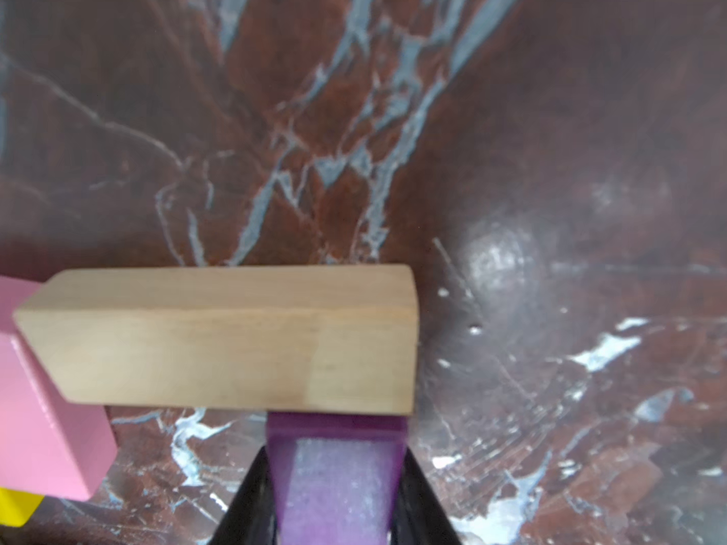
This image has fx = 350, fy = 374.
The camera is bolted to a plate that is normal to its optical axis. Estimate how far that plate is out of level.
32 deg

